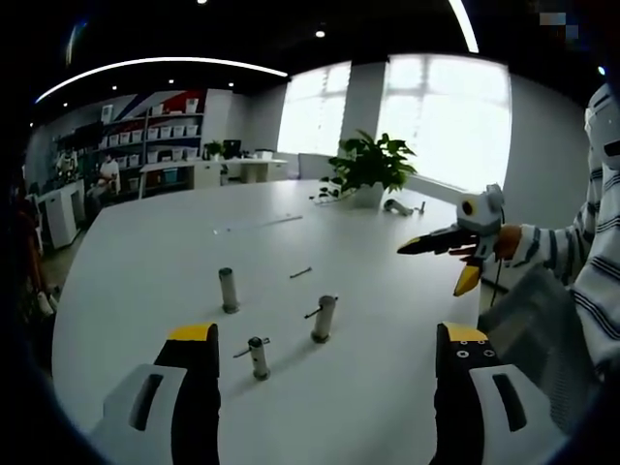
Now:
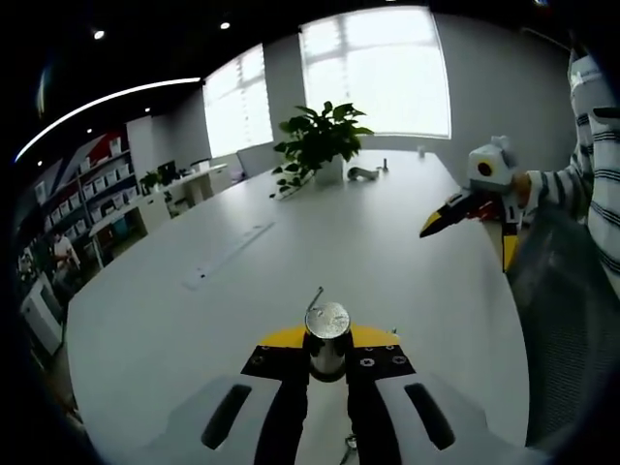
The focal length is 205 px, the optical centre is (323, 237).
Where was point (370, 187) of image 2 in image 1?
[400, 221]
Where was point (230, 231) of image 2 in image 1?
[264, 210]
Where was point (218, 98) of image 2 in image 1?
[299, 99]
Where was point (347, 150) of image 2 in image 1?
[389, 182]
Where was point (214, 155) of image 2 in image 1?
[279, 150]
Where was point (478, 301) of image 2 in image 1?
[435, 330]
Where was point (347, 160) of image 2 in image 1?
[388, 191]
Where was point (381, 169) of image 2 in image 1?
[417, 210]
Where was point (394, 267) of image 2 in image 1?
[376, 278]
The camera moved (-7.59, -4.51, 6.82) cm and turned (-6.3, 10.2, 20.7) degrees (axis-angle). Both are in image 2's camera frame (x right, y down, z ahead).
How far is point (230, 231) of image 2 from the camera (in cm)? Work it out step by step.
In image 1: (264, 210)
Lens distortion: too large to triangulate
Depth ≈ 56.1 cm
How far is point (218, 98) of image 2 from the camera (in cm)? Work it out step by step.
In image 1: (299, 99)
Lens distortion: too large to triangulate
Depth ≈ 280.1 cm
